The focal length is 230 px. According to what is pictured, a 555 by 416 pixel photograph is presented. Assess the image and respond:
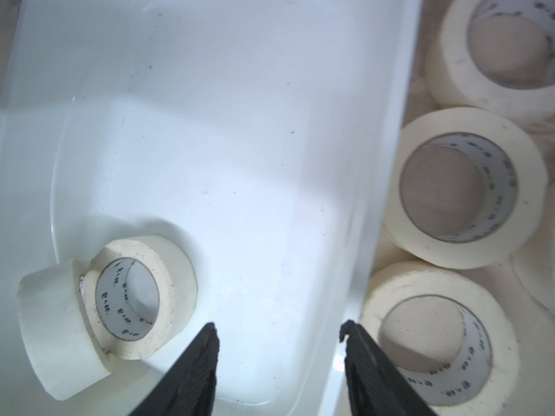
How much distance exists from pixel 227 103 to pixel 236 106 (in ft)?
0.036

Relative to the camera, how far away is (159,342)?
0.767 ft

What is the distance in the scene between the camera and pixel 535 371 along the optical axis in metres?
0.198

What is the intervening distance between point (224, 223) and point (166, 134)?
0.122m

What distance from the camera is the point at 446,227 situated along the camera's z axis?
21.4 centimetres

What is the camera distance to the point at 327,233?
0.765 ft

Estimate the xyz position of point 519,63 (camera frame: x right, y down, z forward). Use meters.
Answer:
(0.212, -0.118, 0.199)

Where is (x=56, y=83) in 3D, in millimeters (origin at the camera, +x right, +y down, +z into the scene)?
(-221, -116, 236)

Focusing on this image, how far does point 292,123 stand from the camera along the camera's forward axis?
24.3 centimetres

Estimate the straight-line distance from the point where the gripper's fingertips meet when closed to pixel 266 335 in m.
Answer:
0.170

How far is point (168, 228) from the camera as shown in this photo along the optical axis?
27.5 cm

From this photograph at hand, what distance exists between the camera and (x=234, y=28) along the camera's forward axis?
0.851 feet

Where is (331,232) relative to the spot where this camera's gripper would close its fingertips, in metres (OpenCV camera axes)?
(0.052, -0.027, 0.137)

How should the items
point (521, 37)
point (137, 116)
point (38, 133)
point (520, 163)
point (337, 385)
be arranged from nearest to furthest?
point (337, 385), point (520, 163), point (521, 37), point (38, 133), point (137, 116)

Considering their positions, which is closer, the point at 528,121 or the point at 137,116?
the point at 528,121

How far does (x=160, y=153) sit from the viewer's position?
27.9cm

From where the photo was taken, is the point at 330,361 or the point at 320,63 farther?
the point at 320,63

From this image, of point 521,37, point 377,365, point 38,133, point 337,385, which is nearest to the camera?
point 377,365

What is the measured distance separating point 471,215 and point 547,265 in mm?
57

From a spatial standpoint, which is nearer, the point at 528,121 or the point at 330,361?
the point at 330,361

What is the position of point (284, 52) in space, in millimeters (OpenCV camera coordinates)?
(8, -154, 246)

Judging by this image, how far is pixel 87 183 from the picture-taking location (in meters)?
0.278

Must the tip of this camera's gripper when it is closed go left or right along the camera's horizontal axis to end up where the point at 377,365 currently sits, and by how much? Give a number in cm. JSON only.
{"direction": "right", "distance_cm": 2.8}

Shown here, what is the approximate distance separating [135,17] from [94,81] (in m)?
0.090

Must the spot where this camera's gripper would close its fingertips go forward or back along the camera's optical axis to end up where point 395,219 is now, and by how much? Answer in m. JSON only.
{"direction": "forward", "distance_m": 0.096}

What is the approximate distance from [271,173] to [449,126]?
0.524ft

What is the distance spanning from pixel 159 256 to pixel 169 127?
0.140m
